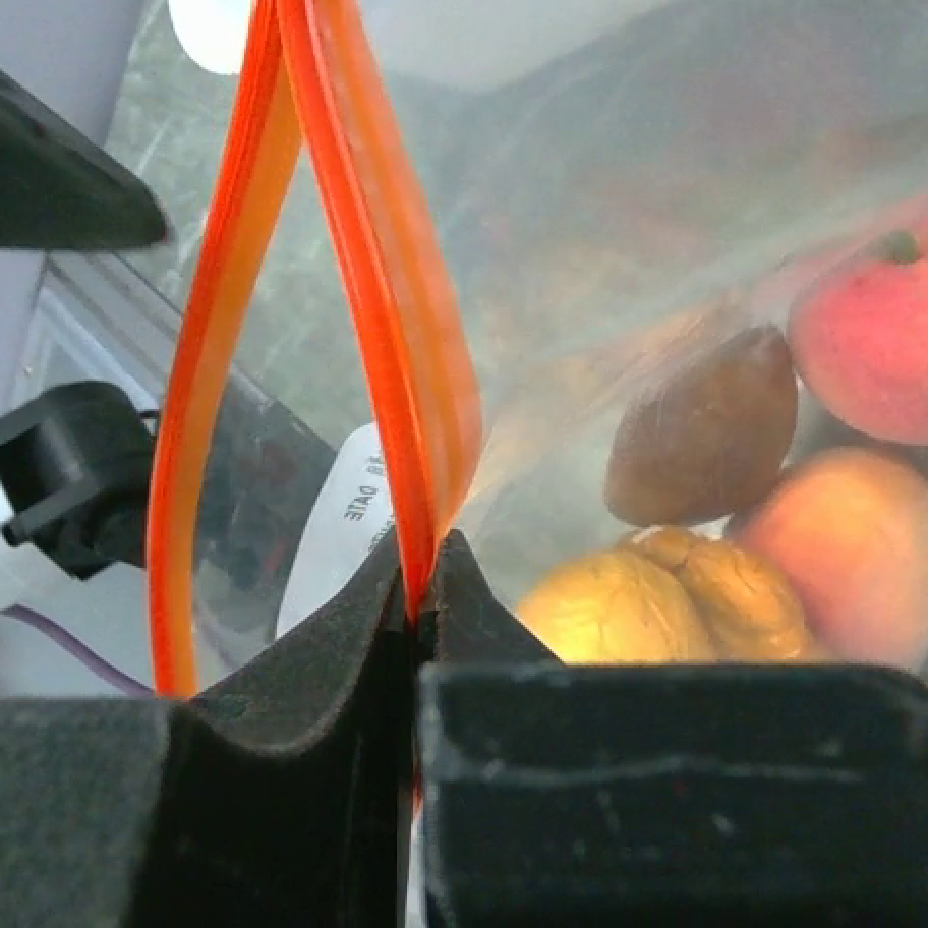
Input: How much further along its pointing direction must the tool tip go to reach the level of the peach-coloured fruit @ column 920, row 328? [mm] Leave out the unit.
Output: 107
Input: Where does the peach-coloured fruit @ column 920, row 328 sit laterally compared with the fingertips? [mm] Leave out the unit. Positive means right.
Output: 139
